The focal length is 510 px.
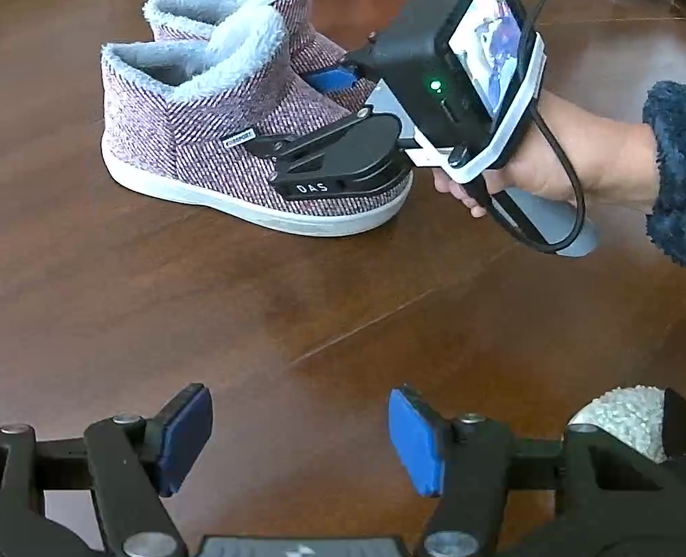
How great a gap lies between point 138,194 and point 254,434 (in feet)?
0.68

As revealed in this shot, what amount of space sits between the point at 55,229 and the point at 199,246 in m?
0.12

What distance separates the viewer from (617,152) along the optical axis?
0.26 metres

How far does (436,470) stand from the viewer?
9.6 cm

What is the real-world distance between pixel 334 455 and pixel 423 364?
0.09m

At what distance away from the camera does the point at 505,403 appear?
0.33m

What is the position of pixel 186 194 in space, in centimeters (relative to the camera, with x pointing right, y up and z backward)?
(-11.2, 6.1, -35.6)

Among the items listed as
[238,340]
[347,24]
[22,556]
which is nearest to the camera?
[22,556]

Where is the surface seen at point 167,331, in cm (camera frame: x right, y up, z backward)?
(-11.3, -3.4, -31.8)

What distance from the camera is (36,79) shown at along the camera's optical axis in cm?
43.8

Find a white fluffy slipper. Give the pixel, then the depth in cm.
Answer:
(617, 418), 27.6 cm

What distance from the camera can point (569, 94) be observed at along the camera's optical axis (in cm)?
56.6

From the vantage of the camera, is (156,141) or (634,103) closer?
(156,141)

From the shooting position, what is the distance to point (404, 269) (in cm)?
37.7

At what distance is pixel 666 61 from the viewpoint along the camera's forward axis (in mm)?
716

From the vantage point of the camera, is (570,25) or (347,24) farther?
(570,25)

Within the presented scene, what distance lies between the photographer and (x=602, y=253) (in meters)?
0.43

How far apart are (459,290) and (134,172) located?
25.5cm
